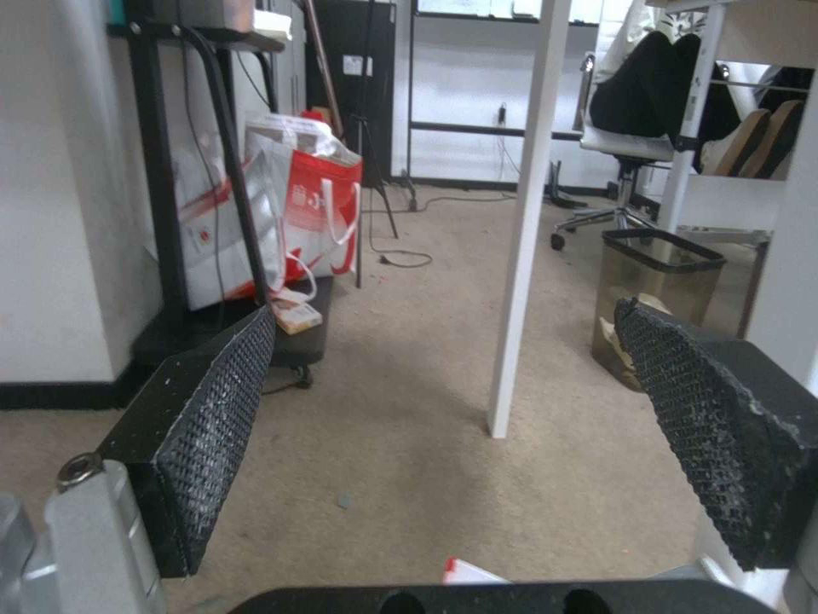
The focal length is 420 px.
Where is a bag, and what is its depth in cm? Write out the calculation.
Location: (313, 171)
Endpoints: (279, 202), (361, 175)
Apparent size = sqrt((361 - 279)^2 + (202 - 175)^2) = 86 px
True size ≈ 23.3 cm
Distance from the camera = focal length * true size / apparent size = 420 * 23.3 / 86 = 113.8 cm
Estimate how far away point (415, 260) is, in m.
1.703
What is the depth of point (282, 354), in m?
0.938
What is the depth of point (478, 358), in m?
1.155
